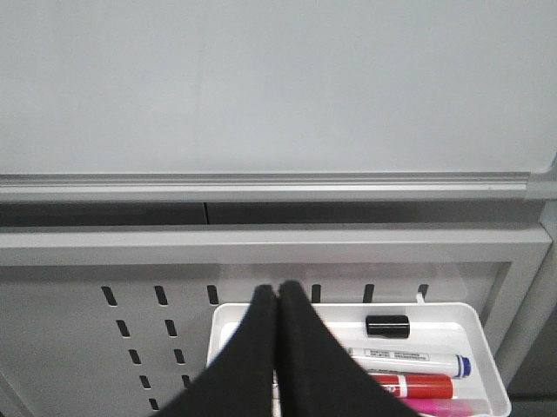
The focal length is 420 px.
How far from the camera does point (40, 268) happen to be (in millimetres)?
355

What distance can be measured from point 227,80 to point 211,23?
0.037 m

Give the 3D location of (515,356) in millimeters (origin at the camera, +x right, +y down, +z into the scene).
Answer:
(228, 154, 420)

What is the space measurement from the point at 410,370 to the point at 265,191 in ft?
0.629

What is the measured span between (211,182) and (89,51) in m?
0.123

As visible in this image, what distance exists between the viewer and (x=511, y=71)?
0.279 m

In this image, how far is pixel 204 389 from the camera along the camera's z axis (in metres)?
0.068

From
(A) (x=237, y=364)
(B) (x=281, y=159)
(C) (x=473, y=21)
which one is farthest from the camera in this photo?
(B) (x=281, y=159)

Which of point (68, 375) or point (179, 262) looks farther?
point (68, 375)

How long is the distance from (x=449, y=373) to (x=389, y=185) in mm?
165

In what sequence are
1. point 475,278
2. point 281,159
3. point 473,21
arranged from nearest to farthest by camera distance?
point 473,21, point 281,159, point 475,278

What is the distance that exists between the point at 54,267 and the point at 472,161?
1.135 feet

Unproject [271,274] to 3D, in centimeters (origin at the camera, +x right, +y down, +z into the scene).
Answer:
(-0.9, 6.3, 36.0)

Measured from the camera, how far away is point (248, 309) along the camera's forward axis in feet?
0.314

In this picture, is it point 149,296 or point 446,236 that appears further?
point 149,296

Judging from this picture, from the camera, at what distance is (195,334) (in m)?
0.420

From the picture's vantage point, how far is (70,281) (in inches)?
14.48

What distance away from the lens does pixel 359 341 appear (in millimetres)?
381

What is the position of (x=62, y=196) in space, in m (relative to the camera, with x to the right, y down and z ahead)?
(-0.170, -0.002, 0.331)

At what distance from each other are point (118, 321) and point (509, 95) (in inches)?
15.00

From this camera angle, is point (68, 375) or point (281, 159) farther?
point (68, 375)

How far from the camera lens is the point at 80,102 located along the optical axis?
0.292 metres

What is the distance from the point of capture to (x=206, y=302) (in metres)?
0.389
